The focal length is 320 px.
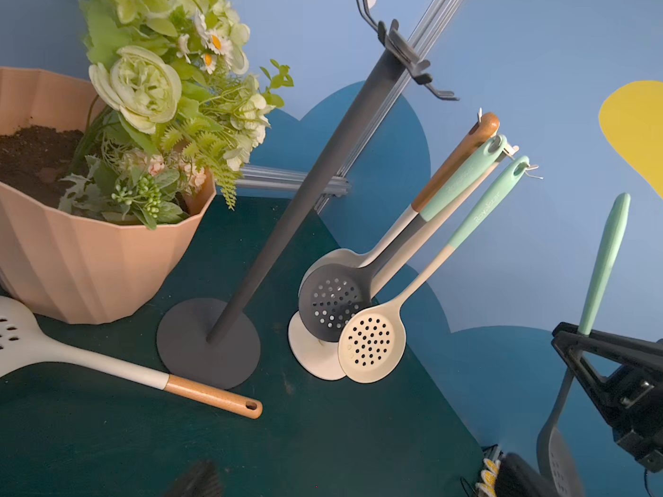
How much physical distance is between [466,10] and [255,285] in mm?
608

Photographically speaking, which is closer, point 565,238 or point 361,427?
point 361,427

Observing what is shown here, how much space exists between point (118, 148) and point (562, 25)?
650mm

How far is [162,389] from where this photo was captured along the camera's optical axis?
349mm

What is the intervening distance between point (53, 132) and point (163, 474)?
1.152ft

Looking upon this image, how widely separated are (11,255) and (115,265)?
7.8cm

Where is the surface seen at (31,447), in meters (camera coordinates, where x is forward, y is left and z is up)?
(0.291, 0.266, -0.167)

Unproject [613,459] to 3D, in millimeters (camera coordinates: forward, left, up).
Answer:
(516, -529, -368)

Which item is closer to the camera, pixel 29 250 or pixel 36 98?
pixel 29 250

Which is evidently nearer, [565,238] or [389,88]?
[389,88]

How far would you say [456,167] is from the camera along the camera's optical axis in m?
0.344

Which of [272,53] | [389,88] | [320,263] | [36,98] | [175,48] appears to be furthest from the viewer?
[272,53]

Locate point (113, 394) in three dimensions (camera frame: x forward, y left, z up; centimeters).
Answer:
(34.8, 23.2, -14.8)

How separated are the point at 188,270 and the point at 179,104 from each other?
268 millimetres

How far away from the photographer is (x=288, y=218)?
0.315m

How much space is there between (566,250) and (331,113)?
1.691 ft

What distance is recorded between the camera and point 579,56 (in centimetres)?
50.4

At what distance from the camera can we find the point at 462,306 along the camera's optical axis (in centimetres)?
66.7

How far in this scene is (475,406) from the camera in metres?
0.668

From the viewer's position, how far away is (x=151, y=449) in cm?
33.4

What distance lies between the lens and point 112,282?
1.074 feet

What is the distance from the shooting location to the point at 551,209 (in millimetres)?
546

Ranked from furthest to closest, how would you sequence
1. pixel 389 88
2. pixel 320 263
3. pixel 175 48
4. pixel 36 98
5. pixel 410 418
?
pixel 410 418 → pixel 320 263 → pixel 36 98 → pixel 175 48 → pixel 389 88
